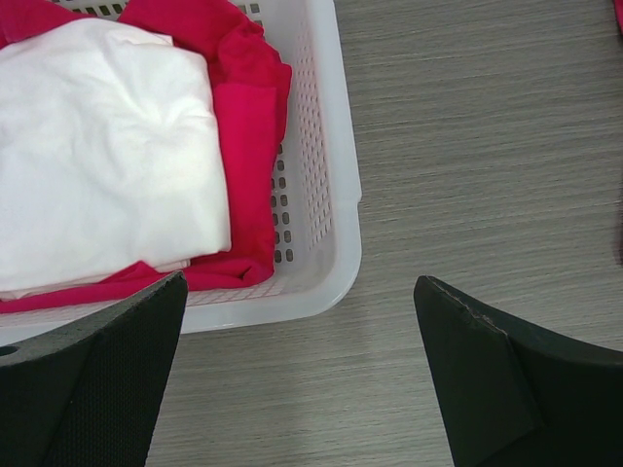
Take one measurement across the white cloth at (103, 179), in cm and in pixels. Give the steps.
True span ≈ 18.5 cm
Opposite edges: (80, 19), (117, 271)
Span in the image = sqrt((117 - 80)^2 + (271 - 19)^2) = 255 px
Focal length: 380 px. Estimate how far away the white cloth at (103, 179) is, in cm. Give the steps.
Distance from the camera = focal length * true span / span in the image = 380 * 18.5 / 255 = 27.6 cm
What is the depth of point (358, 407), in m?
0.289
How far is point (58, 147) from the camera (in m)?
0.278
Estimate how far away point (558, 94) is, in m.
0.341
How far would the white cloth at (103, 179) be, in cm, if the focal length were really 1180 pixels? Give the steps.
Distance from the camera = focal length * true span / span in the image = 1180 * 18.5 / 255 = 85.6 cm
